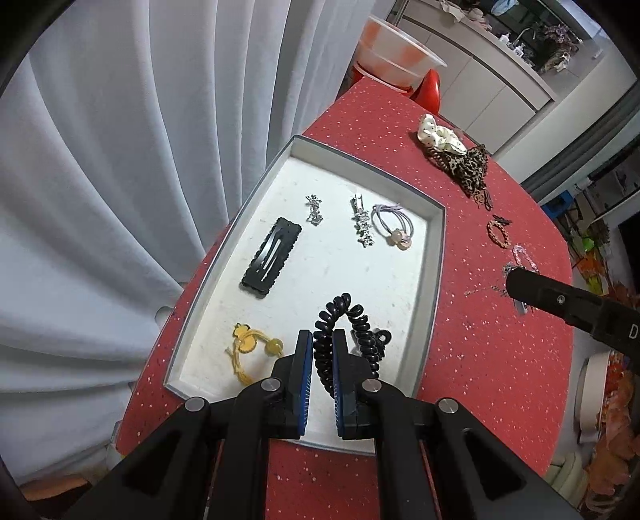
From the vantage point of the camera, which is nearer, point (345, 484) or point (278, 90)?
point (345, 484)

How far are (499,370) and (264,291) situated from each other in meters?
0.334

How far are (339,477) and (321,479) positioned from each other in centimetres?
1.9

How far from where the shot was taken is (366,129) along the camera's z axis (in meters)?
0.342

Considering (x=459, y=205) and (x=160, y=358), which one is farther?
(x=459, y=205)

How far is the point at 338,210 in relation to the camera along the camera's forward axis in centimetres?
27.1

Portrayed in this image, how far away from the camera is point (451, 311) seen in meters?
0.274

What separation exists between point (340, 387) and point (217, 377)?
15.6 centimetres

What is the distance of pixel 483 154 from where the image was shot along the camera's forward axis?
357mm

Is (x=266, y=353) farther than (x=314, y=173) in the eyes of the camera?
No

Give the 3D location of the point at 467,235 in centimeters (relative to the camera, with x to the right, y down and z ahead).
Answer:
(21.9, -5.8, 32.4)

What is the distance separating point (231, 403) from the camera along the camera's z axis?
7.3 cm

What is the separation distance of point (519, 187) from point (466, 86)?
124.1 cm

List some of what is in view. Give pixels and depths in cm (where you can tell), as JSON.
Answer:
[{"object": "black snap clip", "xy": [272, 251], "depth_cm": 23.2}, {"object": "black spiral hair tie", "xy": [338, 312]}, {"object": "silver star clip", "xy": [362, 225], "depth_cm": 27.1}, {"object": "lilac hair tie", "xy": [394, 225]}, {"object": "white tray", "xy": [433, 256], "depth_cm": 26.8}, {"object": "yellow hair tie", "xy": [248, 348]}]

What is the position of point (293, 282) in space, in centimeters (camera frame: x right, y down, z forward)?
(-2.7, 0.8, 23.3)

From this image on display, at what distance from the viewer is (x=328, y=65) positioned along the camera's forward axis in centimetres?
60.5

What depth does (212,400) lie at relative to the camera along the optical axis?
0.178m

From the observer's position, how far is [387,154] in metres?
0.333
